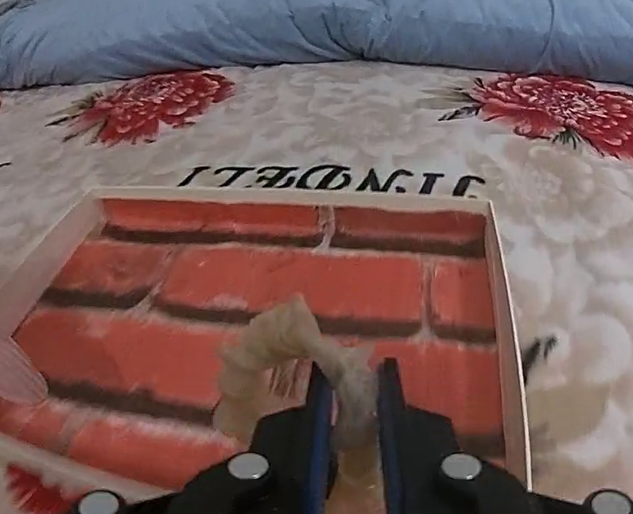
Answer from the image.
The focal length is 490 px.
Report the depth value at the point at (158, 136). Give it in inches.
Maybe 22.1 inches.
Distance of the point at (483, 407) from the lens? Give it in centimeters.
Estimated at 23.5 centimeters.
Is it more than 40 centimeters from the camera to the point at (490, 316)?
no
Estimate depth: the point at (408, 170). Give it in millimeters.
It's 432 millimeters away.
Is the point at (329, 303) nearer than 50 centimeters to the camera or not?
yes
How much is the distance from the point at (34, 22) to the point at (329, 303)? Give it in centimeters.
Around 95.7 centimeters.
